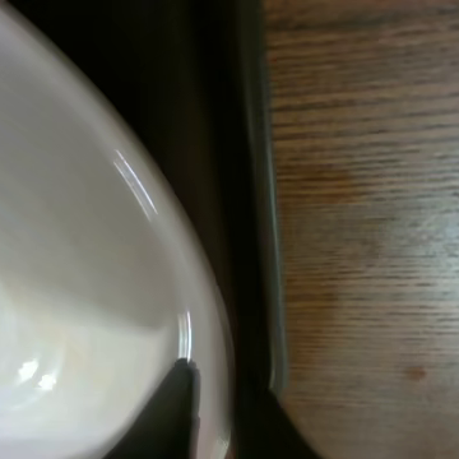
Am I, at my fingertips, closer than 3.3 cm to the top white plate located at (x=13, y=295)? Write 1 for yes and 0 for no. 0
